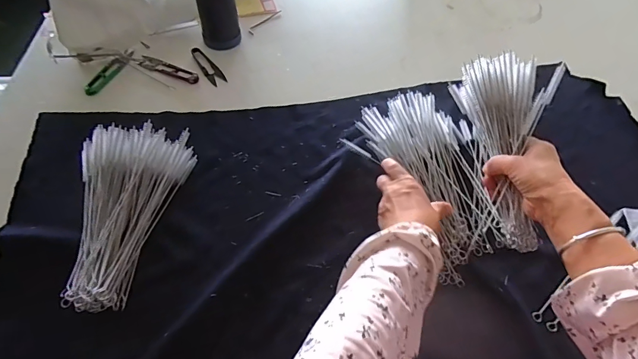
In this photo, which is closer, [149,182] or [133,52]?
[149,182]

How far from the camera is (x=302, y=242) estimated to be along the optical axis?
47.8cm

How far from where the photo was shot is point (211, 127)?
58.3cm

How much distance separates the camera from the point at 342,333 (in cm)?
26.8

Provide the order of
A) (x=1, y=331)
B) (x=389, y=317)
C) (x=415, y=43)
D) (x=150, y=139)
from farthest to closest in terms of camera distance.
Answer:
(x=415, y=43), (x=150, y=139), (x=1, y=331), (x=389, y=317)

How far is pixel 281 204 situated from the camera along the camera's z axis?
20.35 inches

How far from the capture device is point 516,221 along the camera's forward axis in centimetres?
43.6

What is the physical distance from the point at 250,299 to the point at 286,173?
18.2cm

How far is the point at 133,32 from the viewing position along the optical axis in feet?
2.173

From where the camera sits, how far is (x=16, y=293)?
0.422m

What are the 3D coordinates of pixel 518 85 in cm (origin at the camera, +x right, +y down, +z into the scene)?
(24.1, -11.3, 46.5)

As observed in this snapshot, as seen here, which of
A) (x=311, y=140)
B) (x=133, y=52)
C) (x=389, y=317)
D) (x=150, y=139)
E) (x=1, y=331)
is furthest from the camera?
(x=133, y=52)

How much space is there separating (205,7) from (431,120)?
411 mm

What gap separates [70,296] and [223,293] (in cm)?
15.7

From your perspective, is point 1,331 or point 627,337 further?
point 1,331

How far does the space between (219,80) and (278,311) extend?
39.5cm

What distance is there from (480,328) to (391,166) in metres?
0.216

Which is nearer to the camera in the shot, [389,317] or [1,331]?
[389,317]

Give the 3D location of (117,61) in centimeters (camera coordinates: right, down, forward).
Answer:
(-33.7, -19.7, 64.6)

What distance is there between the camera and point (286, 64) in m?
0.680

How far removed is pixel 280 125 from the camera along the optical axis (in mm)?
597

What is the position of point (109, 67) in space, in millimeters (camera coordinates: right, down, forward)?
(-346, -185, 638)

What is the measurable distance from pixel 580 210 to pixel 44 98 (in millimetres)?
715
